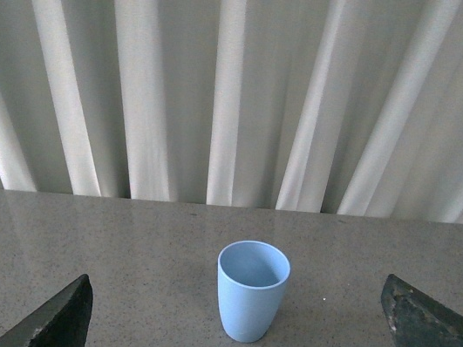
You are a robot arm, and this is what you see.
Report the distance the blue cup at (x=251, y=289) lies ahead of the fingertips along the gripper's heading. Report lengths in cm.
approximately 18.6 cm
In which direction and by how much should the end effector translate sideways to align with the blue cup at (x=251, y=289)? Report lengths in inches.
1.6 in right
